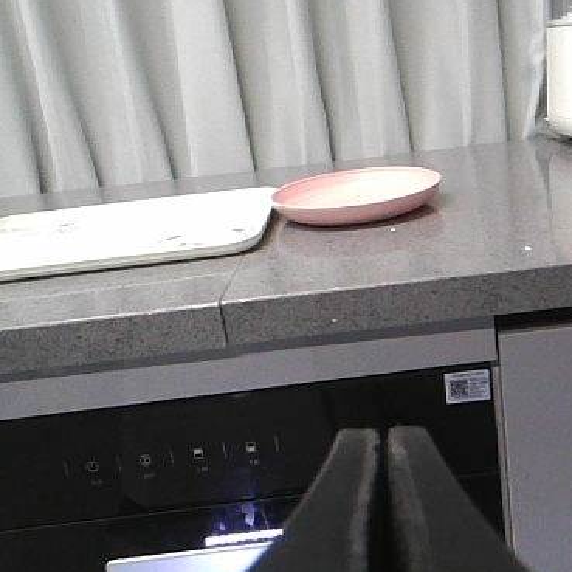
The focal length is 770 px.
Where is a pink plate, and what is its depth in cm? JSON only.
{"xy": [351, 186], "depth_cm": 98.3}
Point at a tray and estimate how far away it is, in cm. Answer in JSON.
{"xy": [65, 244], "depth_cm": 87.9}
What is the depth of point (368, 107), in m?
1.250
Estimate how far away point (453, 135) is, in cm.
126.0
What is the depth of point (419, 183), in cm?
89.9
